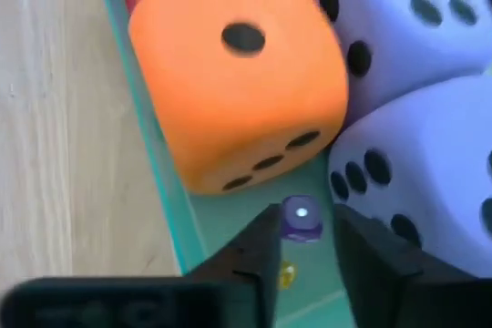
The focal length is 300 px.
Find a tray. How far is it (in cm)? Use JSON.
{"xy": [226, 217], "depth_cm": 16.7}
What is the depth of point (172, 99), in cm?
10.6
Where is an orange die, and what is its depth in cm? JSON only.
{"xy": [235, 91], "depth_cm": 10.7}
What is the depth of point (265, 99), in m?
0.109
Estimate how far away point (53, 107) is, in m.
0.172
